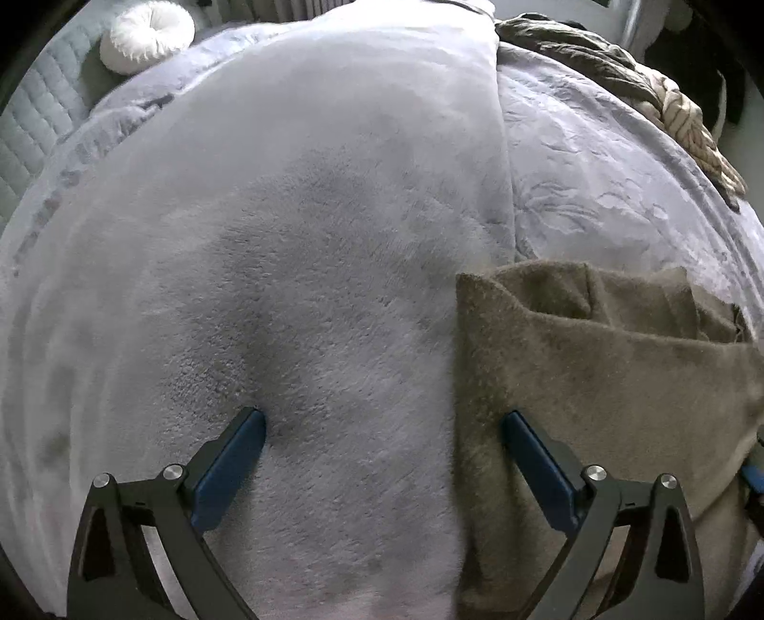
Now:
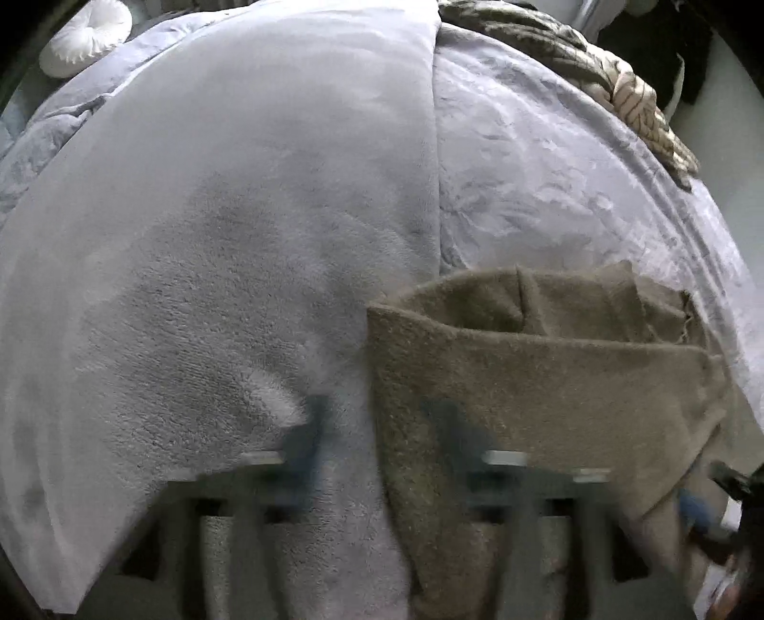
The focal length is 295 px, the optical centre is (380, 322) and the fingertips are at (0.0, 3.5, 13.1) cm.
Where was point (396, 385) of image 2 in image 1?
[486, 351]
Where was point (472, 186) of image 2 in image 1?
[540, 188]
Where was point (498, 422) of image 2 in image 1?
[569, 405]
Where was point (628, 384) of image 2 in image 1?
[685, 378]
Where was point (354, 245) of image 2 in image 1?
[440, 225]
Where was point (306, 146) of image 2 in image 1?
[396, 137]
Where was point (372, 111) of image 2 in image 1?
[451, 116]
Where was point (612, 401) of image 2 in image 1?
[672, 394]
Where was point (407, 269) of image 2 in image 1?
[487, 253]
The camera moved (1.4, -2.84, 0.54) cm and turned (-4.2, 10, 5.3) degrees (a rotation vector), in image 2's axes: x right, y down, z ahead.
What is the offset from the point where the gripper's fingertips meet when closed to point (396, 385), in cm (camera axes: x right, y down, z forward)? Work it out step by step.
Match in image 1: (486, 351)
Lens distortion: small
With the camera's turn undone = (486, 351) rotated by (4.2, -10, -5.3) degrees = (432, 321)
Shift in y = 321 − 385 = -64 px
Pixels from centre = 321 − 322 = -1 px
Depth = (focal length × move down − pixels from centre × move ahead) / shift = (295 × (-2.84) − (-1) × 0.54) / (-64) = (-837.8 − (-0.54)) / (-64) = -837.26 / (-64) = 13.1 cm
Right of the camera = (x − centre x) × depth / focal length = (396 − 380) × 13.1 / 295 = 0.7 cm
Down from the camera = (y − centre y) × depth / focal length = (385 − 322) × 13.1 / 295 = 2.8 cm
From the fingertips = (right, down, depth) − fingertips = (0.7, 2.8, 13.1) − (0.0, 3.5, 13.1) = (0.7, -0.7, 0.0) cm
Between the fingers? yes
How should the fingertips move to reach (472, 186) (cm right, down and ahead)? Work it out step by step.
Match in image 1: (540, 188)
Lens distortion: too large to triangulate
Estimated depth ≈ 18.9 cm
Right of the camera ≈ 6.5 cm
Down from the camera ≈ -9.8 cm
From the fingertips = (right, down, depth) − fingertips = (6.5, -9.8, 18.9) − (0.0, 3.5, 13.1) = (6.5, -13.3, 5.8) cm
Between the fingers? no
